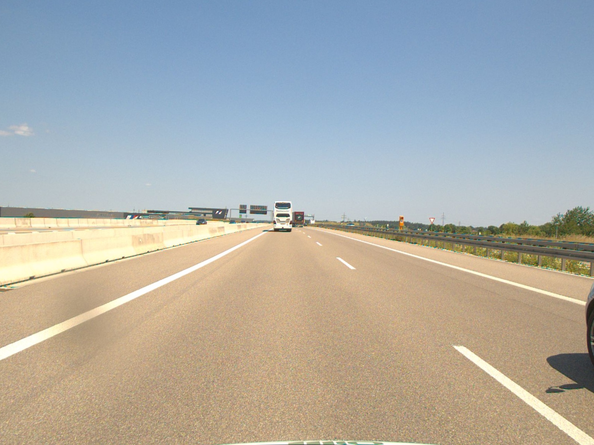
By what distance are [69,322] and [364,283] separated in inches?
305

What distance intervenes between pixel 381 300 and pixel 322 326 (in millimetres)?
3169

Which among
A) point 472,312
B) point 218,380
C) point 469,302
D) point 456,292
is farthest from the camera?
point 456,292

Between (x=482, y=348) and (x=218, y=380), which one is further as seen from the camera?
(x=482, y=348)

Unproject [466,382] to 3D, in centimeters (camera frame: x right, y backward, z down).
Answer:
(165, -584, 149)

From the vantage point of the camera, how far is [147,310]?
10.2 meters

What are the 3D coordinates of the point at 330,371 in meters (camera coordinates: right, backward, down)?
(0.34, -6.15, 1.46)

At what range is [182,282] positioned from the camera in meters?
14.8

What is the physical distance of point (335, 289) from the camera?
13.4m

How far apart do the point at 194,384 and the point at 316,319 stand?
3.96 m

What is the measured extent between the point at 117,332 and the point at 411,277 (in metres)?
10.2

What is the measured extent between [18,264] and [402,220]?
141 feet

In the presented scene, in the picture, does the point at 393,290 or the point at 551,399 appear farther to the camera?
the point at 393,290

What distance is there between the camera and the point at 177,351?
7079mm

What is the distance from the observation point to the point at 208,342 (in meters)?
7.53

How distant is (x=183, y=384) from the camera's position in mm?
5699

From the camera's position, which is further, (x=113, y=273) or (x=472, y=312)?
(x=113, y=273)

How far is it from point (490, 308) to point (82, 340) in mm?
6977

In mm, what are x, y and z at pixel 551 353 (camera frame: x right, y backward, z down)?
(3023, -7099, 1493)

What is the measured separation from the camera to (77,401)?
5.13 m

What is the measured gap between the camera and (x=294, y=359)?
673 centimetres

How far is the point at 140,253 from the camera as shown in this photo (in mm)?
25000

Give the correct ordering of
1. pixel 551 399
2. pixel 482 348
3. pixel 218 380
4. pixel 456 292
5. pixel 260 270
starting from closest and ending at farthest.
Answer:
pixel 551 399 → pixel 218 380 → pixel 482 348 → pixel 456 292 → pixel 260 270
